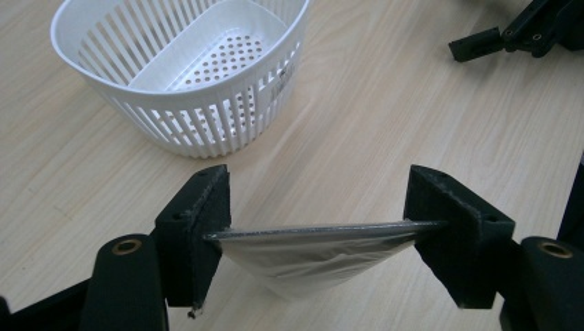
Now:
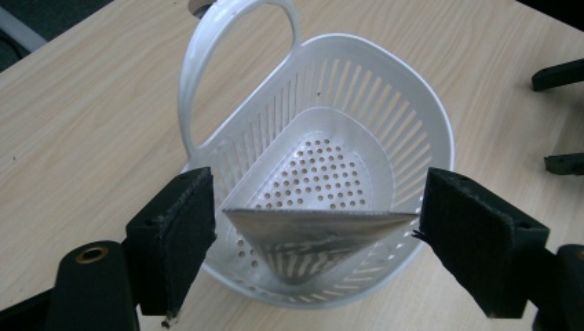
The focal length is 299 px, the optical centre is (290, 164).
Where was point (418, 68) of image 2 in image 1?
out of view
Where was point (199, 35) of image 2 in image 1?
out of view
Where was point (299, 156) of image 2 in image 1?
[220, 49]
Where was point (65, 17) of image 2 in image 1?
out of view
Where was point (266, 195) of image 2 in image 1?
[187, 81]
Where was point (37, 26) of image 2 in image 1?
out of view
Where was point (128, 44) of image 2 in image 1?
out of view
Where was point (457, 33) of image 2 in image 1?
out of view
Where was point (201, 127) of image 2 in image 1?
hidden
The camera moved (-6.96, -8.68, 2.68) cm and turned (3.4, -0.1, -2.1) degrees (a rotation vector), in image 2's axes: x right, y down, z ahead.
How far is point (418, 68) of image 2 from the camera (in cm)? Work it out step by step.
Match in image 1: out of view, so can't triangulate
Depth ≈ 31.5 cm
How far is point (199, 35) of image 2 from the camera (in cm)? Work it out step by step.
Match in image 1: out of view, so can't triangulate
Depth ≈ 10.8 cm
